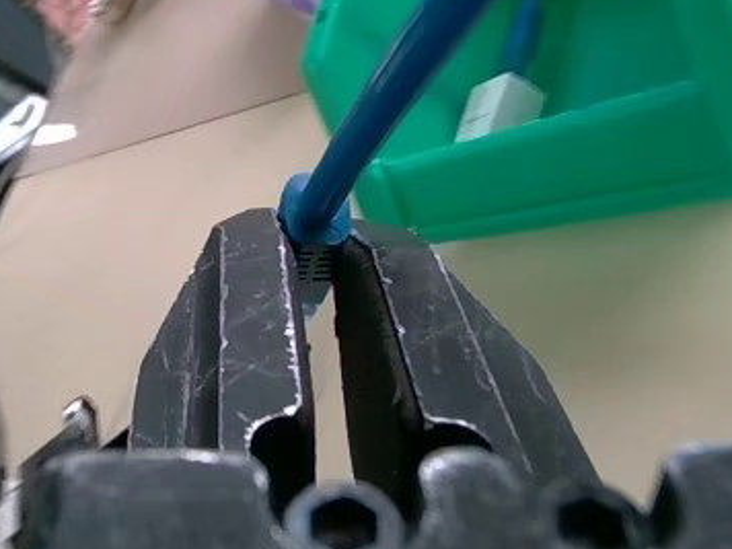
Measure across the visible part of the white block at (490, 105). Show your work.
Physical size ≈ 2.6 cm
Edge pixels: (464, 114), (538, 91)
Apparent size = √((538 - 464)² + (114 - 91)²) = 77 px
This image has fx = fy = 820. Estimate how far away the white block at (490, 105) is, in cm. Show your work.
Distance = focal length · physical size / apparent size = 820 · 2.6 / 77 = 27.7 cm
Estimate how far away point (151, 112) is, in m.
0.593
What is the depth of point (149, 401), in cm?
6.7
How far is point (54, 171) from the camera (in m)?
0.729
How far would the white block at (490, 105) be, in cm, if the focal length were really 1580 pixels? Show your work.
Distance = focal length · physical size / apparent size = 1580 · 2.6 / 77 = 53.4 cm
